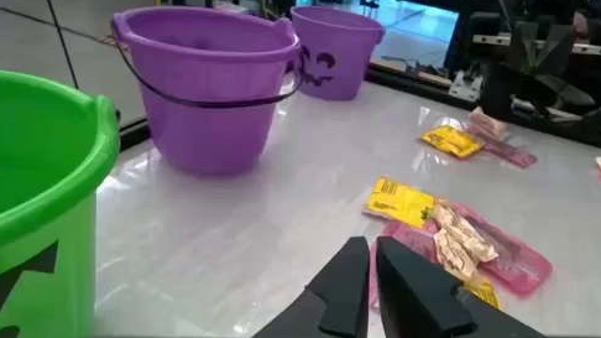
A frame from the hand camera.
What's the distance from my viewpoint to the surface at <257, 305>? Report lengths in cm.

28.3

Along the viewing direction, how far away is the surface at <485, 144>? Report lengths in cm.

57.0

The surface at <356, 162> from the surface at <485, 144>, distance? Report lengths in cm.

22.4

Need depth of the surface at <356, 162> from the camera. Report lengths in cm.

48.1

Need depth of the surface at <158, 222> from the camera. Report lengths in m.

0.351

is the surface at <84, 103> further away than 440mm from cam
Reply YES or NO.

NO.

